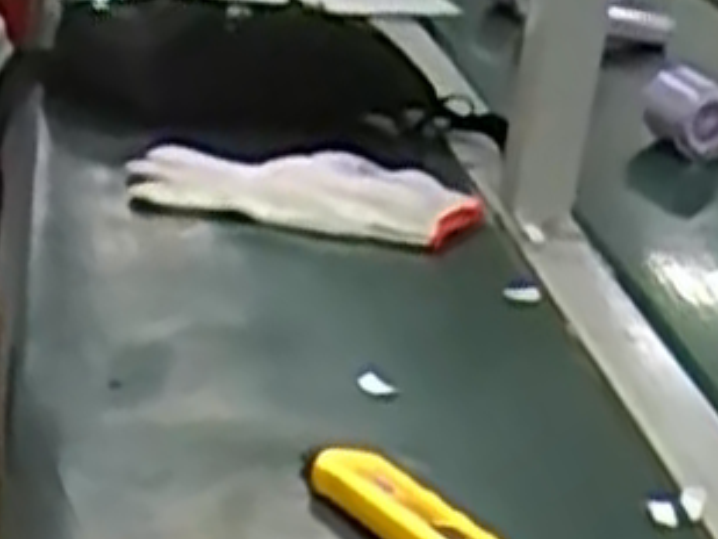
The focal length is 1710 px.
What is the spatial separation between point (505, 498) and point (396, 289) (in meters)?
0.23

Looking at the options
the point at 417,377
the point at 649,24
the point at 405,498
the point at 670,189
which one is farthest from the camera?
the point at 649,24

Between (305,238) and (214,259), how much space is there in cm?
7.4

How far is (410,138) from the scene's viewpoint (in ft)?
4.26

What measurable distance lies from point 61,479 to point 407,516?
0.541 feet

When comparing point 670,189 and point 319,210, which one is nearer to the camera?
point 319,210

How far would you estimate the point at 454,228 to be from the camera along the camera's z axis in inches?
42.29

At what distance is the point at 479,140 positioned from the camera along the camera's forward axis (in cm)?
124.6

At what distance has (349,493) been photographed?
722mm

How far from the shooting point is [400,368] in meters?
0.86

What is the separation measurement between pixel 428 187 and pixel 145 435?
1.270 feet

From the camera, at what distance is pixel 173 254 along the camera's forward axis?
0.98m

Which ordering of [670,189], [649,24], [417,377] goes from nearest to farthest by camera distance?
1. [417,377]
2. [670,189]
3. [649,24]

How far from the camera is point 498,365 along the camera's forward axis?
0.90 metres

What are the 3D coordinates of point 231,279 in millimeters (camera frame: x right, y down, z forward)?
(-70, 6, 948)

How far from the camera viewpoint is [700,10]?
228.8 cm

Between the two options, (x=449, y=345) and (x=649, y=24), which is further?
(x=649, y=24)

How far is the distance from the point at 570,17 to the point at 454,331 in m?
0.25

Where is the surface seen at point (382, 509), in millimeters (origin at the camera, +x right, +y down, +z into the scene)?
(10, 99, 704)

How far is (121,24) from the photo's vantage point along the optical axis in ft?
4.05

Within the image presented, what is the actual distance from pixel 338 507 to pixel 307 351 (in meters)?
0.16

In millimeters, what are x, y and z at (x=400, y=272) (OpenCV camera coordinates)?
(25, 2, 1014)

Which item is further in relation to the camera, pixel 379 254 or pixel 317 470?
pixel 379 254
